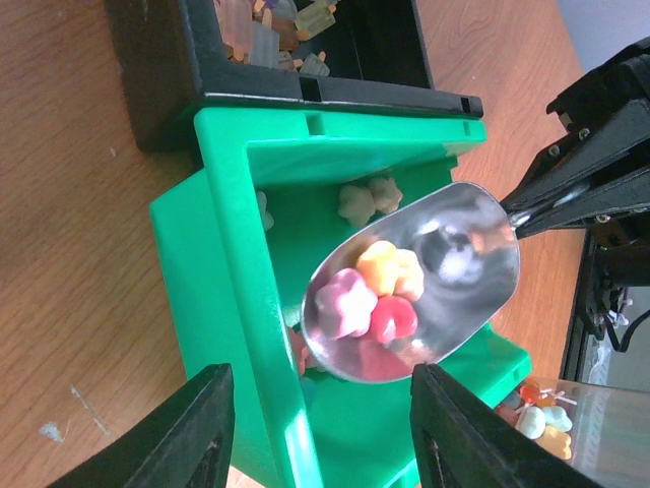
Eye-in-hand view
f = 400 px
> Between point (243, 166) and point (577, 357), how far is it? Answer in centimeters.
48.6cm
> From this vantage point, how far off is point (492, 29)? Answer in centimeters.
38.9cm
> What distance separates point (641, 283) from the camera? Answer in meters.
0.464m
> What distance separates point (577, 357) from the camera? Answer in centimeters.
44.4cm
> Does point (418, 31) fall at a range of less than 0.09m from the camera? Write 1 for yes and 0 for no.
0
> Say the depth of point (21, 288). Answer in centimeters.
12.8cm
